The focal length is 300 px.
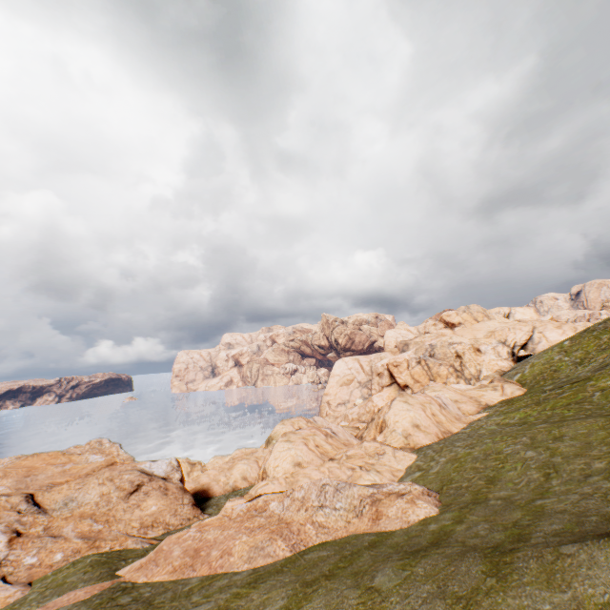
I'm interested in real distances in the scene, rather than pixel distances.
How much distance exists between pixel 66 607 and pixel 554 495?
23.6m

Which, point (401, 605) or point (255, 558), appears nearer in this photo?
point (401, 605)

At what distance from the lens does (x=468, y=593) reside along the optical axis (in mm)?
8344

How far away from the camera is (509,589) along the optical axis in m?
7.88

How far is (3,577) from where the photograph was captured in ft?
62.4

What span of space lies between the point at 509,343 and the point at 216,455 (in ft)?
251

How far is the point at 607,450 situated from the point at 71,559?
34.8 metres

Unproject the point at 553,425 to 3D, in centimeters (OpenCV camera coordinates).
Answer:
(1950, 947, 2395)

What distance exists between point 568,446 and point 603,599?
1750 centimetres

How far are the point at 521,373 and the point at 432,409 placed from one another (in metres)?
35.6

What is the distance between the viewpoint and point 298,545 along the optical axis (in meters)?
16.1

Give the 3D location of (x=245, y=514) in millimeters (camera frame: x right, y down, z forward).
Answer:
(-3812, 13386, 19516)

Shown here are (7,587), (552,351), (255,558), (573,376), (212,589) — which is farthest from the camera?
(552,351)

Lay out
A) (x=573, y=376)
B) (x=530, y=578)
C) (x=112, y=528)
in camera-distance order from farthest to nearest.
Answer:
(x=573, y=376)
(x=112, y=528)
(x=530, y=578)

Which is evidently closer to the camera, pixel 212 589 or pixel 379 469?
pixel 212 589

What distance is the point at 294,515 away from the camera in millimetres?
18328

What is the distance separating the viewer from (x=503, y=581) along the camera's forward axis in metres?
8.15

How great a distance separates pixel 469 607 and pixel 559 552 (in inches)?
112

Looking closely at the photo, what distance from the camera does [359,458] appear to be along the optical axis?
28062 millimetres

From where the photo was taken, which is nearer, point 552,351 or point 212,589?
point 212,589

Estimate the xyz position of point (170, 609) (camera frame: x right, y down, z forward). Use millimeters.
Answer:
(-5548, 12527, 12547)

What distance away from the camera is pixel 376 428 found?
3900 centimetres

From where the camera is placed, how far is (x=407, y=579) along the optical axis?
32.5 ft
